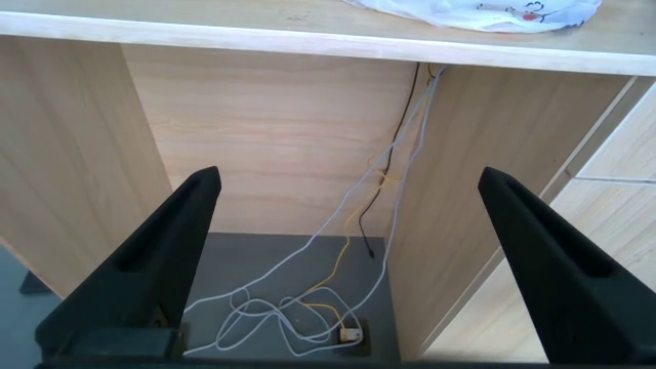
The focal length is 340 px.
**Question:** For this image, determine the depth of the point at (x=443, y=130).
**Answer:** 32.1 in

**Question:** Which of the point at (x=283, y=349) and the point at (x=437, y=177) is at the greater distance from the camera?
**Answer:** The point at (x=283, y=349)

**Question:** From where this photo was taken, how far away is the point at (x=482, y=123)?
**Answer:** 25.7 in

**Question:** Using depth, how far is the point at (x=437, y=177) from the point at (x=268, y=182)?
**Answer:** 21.5 in

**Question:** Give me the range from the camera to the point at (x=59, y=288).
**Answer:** 26.2 in

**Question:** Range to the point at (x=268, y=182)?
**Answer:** 44.7 in

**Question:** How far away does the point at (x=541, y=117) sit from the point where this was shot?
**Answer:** 19.2 in

